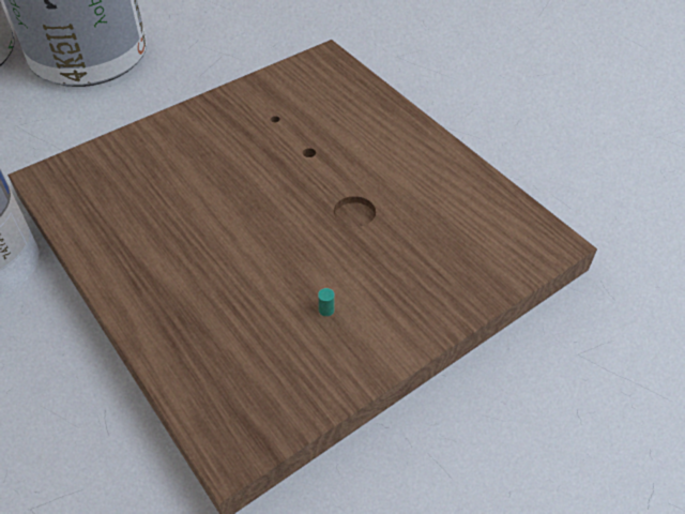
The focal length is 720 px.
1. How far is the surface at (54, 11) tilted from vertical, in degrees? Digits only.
0
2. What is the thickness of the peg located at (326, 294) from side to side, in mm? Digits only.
7
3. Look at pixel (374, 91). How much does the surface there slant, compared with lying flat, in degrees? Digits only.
0
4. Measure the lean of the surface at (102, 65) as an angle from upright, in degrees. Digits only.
0
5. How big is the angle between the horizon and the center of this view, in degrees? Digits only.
50
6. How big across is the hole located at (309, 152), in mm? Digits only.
7
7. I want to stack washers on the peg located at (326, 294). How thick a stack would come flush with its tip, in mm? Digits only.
11
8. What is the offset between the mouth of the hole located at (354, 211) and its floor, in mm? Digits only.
5
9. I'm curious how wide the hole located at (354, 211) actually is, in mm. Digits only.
21
